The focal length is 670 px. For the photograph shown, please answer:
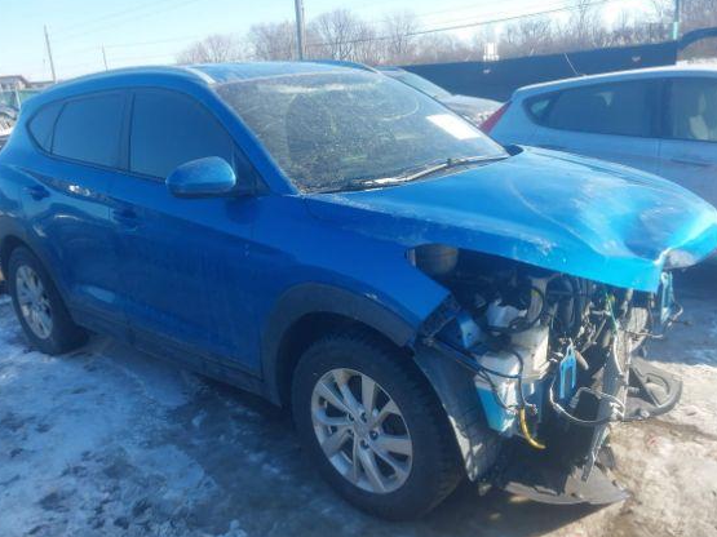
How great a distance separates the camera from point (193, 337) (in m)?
3.46

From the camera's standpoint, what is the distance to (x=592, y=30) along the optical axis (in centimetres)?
3441

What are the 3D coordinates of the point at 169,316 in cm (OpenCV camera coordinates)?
(-100, 26, 355)

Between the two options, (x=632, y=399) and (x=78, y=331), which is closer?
(x=632, y=399)

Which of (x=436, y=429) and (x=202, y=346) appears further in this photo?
(x=202, y=346)

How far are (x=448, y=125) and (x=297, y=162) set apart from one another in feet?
3.80

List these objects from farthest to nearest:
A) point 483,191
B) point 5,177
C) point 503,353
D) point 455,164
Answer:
1. point 5,177
2. point 455,164
3. point 483,191
4. point 503,353

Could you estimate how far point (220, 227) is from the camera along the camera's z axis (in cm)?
310

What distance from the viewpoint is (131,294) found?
377cm

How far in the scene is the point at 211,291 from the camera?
3.23 m

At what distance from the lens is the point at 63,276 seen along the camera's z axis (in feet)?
14.2

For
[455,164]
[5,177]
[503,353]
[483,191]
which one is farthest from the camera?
[5,177]

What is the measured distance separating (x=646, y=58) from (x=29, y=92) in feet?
83.5

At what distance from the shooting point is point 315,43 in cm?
3667

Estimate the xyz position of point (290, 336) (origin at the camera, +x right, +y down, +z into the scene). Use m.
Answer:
(-0.30, 0.30, 2.96)

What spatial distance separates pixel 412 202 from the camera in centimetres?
275

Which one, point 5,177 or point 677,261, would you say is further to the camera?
point 5,177

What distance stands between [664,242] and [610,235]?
0.83 feet

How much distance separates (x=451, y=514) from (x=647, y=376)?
1188mm

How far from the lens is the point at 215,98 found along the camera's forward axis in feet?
10.7

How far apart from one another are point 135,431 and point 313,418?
1266 mm

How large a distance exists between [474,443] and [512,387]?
0.86 ft

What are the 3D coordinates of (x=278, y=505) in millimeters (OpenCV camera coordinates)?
(-360, 1066, 2995)
